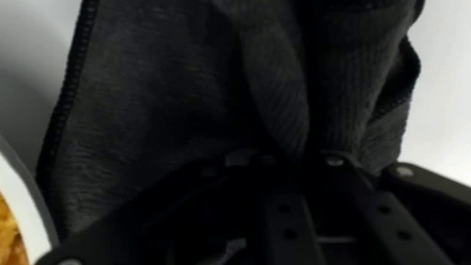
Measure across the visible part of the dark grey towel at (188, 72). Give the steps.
Actual size ~ 12.7 cm
Edge pixels: (66, 69), (415, 78)
Size in pixels = sqrt((415 - 66)**2 + (78 - 69)**2) = 349 px
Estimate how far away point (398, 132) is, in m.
0.165
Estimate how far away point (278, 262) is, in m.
0.078
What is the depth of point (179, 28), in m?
0.134
